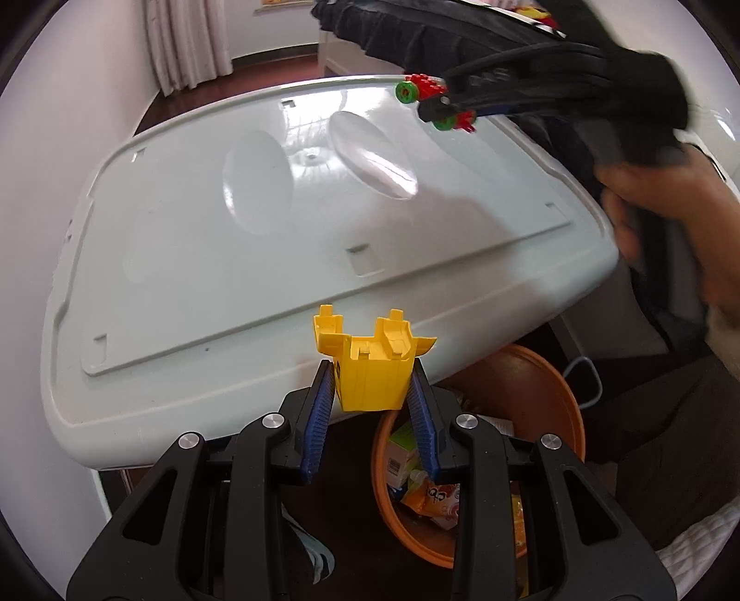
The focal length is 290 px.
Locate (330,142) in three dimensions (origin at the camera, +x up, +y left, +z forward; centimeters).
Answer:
(17.0, 4.5, 26.8)

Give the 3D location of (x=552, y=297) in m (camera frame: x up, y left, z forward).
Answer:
(0.003, -0.148, 0.199)

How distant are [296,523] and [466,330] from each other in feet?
1.442

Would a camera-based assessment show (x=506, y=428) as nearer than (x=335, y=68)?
Yes

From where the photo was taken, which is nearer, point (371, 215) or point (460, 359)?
point (460, 359)

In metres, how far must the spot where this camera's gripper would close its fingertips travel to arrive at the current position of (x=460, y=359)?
0.073

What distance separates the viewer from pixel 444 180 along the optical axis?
10.00 inches

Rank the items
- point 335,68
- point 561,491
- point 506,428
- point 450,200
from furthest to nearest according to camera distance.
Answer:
point 335,68
point 506,428
point 450,200
point 561,491

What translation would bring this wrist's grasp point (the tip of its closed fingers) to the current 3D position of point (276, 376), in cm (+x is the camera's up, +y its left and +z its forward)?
(-0.9, 5.5, 2.3)

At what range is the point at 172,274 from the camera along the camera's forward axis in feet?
0.586

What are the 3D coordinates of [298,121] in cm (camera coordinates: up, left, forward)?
(21.8, 9.0, 28.7)

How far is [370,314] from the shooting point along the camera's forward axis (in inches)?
7.13

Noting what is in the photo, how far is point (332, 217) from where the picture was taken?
21.6 centimetres

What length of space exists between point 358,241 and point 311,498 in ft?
1.442

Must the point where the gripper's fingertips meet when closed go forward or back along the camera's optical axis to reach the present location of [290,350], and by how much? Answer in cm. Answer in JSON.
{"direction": "forward", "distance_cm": 3.4}

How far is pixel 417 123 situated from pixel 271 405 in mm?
348

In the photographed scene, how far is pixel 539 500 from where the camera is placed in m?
0.049

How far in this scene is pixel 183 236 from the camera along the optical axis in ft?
0.643

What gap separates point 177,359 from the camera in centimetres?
15.1

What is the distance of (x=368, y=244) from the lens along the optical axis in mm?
206

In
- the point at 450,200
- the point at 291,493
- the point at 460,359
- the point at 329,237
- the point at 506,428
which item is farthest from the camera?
the point at 291,493

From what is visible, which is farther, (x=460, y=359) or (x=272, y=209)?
(x=272, y=209)

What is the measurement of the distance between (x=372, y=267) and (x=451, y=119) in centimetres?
12.2

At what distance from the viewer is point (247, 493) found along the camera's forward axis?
47mm

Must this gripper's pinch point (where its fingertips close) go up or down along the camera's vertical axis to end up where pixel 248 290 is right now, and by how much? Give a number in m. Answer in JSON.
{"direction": "up", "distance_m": 0.042}

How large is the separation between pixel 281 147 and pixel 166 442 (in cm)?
28.6

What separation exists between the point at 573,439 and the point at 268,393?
12.63 inches
